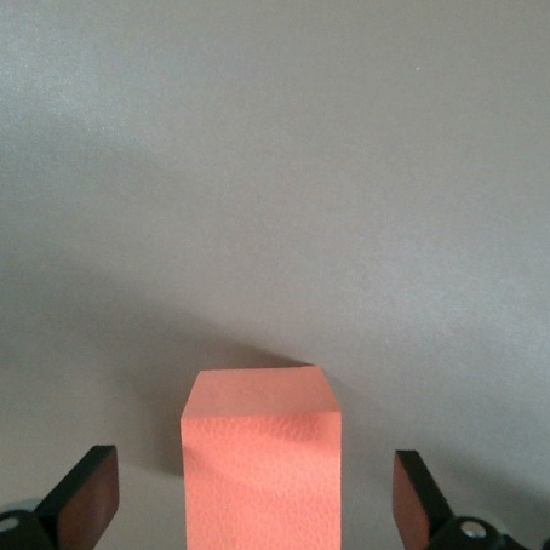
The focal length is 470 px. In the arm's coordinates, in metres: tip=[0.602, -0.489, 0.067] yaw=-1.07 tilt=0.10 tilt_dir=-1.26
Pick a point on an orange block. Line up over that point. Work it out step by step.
Orange block: at (259, 429)
Going straight down, the gripper lands at: (255, 458)
Gap right in the picture ≈ 0.002 m
Gap up in the picture ≈ 0.012 m
Picture right, in the arm's axes = (cos(yaw), sin(yaw)) = (cos(-1.07), sin(-1.07)) = (0.480, -0.877)
Picture up, in the arm's axes = (-sin(yaw), cos(yaw)) = (0.877, 0.480)
Move = gap right * picture right + gap up * picture up = 0.002 * (0.480, -0.877) + 0.012 * (0.877, 0.480) = (0.011, 0.004) m
New position = tip + move = (0.602, -0.489) + (0.011, 0.004) = (0.613, -0.485) m
Distance to move = sqrt(0.011^2 + 0.004^2) = 0.012 m
Already lined up (within 0.02 m)? 0.012 < 0.02, so yes
